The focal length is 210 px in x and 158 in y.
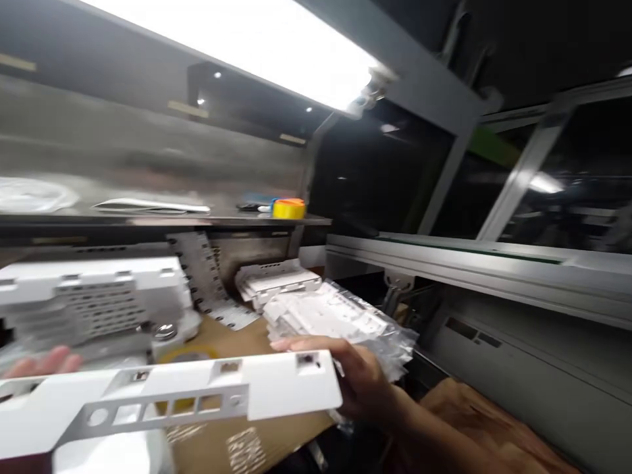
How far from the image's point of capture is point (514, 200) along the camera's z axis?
764mm

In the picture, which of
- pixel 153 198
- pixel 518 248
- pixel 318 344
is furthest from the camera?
pixel 518 248

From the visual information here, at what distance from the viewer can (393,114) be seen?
1.224 m

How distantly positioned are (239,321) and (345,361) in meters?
0.507

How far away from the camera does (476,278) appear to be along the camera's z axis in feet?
1.721

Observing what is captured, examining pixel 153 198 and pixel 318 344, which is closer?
pixel 318 344

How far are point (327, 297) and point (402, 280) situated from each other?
0.936ft

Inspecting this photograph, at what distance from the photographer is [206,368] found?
0.498ft

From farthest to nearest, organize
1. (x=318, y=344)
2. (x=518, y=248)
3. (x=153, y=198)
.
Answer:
1. (x=518, y=248)
2. (x=153, y=198)
3. (x=318, y=344)

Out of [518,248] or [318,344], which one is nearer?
[318,344]

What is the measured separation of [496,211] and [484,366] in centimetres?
96.1

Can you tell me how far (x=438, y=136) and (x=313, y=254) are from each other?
3.676ft

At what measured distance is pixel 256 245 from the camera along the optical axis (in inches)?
28.99

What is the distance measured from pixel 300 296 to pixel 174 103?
0.666 metres

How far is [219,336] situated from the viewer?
509 millimetres

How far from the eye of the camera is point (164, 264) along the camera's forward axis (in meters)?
0.411

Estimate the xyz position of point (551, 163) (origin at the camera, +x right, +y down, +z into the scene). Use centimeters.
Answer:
(76.1, -31.4, 68.7)

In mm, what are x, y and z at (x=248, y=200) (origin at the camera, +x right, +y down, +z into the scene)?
(-216, -151, 650)

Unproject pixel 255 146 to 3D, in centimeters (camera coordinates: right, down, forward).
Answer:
(-17.5, -34.8, 59.6)

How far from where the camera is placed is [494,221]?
0.813 m

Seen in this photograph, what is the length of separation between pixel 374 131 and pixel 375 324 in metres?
1.485

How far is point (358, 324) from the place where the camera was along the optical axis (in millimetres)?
439
